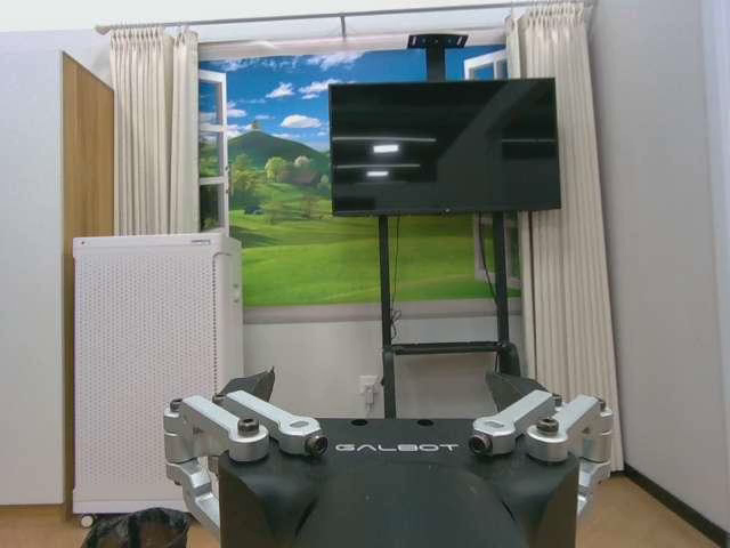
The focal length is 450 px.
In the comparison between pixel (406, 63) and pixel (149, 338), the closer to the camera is pixel (149, 338).
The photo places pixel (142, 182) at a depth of 2.04 metres.
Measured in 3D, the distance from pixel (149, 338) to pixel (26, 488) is 0.73 metres.
